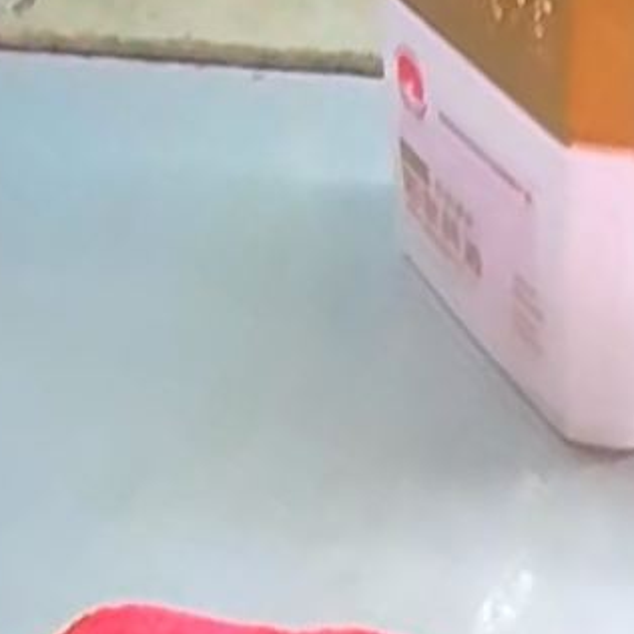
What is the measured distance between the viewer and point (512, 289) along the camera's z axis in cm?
30.8

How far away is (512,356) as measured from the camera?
12.51 inches

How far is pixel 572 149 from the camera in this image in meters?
0.259

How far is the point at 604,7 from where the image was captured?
0.780ft

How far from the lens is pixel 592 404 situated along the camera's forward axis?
30.2cm

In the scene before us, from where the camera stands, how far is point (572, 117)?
255 millimetres

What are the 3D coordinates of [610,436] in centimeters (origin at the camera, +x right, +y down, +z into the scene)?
(7.1, 2.9, 30.9)

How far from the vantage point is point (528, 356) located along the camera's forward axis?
31.1cm

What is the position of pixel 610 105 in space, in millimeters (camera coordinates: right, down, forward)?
(57, -41, 251)

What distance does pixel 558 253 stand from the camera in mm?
283

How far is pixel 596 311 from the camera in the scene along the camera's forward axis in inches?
11.15
